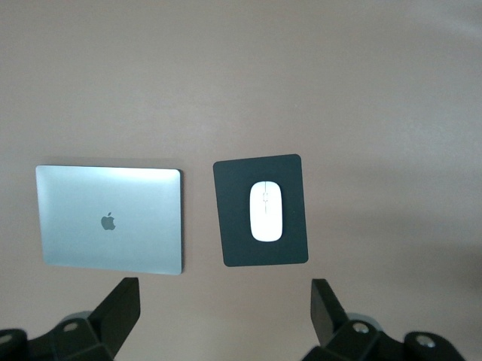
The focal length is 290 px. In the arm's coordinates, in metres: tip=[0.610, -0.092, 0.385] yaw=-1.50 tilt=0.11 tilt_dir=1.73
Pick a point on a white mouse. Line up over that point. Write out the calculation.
White mouse: at (265, 195)
Where the gripper would land: (260, 198)
Error right in the image ≈ 0.009 m
Error up in the image ≈ 0.003 m
Image right, in the arm's axes = (cos(yaw), sin(yaw)) = (cos(-1.50), sin(-1.50)) = (0.071, -0.997)
Image up, in the arm's axes = (-sin(yaw), cos(yaw)) = (0.997, 0.071)
Move = error right * image right + error up * image up = 0.009 * (0.071, -0.997) + 0.003 * (0.997, 0.071) = (0.004, -0.009) m
New position = tip + move = (0.610, -0.092) + (0.004, -0.009) = (0.614, -0.101) m
Distance to move = sqrt(0.004^2 + (-0.009)^2) = 0.010 m
Lined up before moving (within 0.02 m)? 0.010 < 0.02, so yes
